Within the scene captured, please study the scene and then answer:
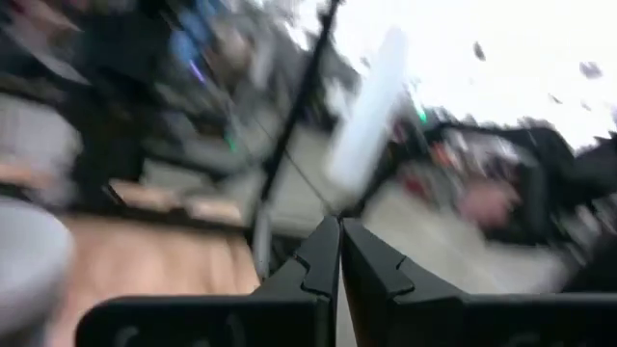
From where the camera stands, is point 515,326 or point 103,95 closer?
point 515,326

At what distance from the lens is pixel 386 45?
401.3cm

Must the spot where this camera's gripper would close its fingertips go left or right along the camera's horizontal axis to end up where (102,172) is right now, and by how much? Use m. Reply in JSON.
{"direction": "left", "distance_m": 0.181}

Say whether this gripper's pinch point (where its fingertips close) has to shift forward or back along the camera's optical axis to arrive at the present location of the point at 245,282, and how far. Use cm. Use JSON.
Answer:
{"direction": "forward", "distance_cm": 53.3}

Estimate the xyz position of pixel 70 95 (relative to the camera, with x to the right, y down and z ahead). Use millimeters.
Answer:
(-181, -61, 232)

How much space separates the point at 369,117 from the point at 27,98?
423.1cm

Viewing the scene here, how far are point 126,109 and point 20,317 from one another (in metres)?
0.177

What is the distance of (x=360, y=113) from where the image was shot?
13.913ft

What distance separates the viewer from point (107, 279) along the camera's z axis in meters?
0.516

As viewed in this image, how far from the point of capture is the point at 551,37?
11.792 feet

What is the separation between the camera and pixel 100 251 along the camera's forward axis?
568 millimetres

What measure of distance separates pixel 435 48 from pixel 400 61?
472mm

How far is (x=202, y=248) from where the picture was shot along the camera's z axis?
2.287 feet

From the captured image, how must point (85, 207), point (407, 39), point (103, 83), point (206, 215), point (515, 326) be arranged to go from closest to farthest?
1. point (515, 326)
2. point (103, 83)
3. point (85, 207)
4. point (206, 215)
5. point (407, 39)

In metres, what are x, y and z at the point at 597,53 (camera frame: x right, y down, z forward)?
(3.147, -1.352, 3.405)

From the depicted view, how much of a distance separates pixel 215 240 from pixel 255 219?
0.108m

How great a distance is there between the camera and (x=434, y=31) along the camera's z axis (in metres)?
3.967

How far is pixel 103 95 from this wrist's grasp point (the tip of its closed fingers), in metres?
0.229

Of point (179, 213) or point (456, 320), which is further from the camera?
point (179, 213)

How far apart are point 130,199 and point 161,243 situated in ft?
0.482

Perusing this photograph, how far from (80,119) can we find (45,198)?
0.524 metres

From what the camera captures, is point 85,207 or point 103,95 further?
point 85,207

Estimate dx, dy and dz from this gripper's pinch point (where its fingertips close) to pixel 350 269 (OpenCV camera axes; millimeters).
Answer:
(1, 7, -22)

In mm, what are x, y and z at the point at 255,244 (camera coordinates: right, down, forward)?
(-130, 160, 735)

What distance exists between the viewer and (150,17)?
0.254 metres

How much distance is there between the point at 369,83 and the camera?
13.529 feet

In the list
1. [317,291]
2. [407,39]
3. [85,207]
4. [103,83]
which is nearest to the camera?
[317,291]
